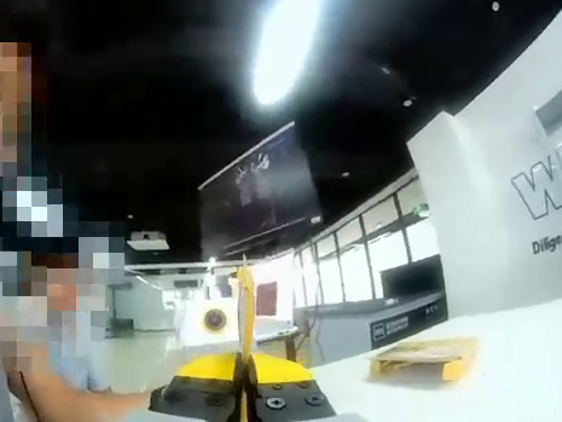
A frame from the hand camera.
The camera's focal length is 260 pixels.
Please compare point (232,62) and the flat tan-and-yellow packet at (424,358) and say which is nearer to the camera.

the flat tan-and-yellow packet at (424,358)

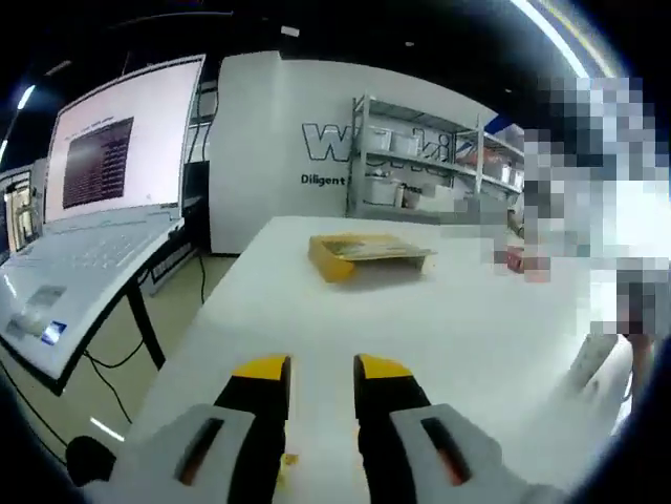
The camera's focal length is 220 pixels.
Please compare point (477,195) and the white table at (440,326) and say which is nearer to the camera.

the white table at (440,326)

